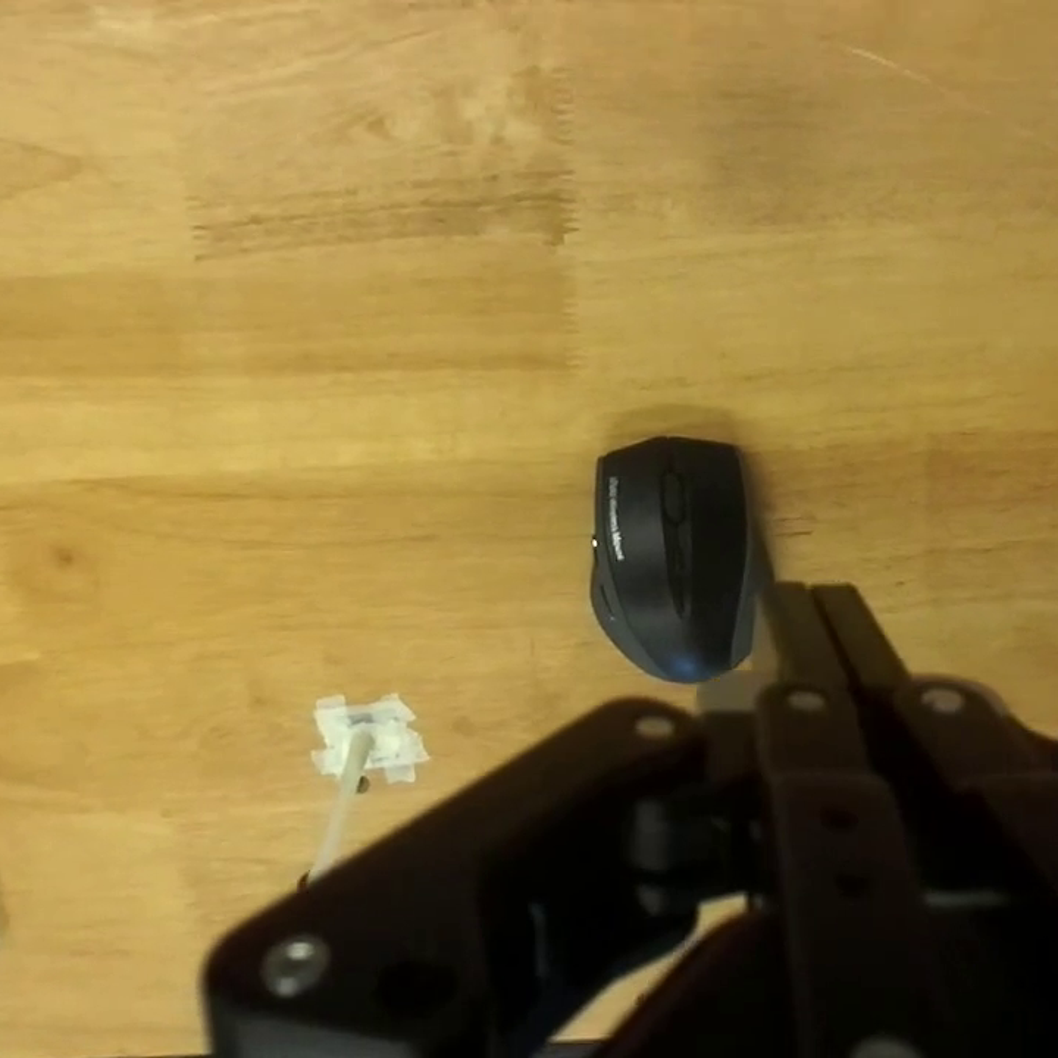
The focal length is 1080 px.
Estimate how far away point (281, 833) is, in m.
0.482
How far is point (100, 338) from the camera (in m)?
0.397
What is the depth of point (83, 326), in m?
0.396
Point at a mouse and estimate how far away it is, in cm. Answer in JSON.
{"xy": [678, 545], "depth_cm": 39.0}
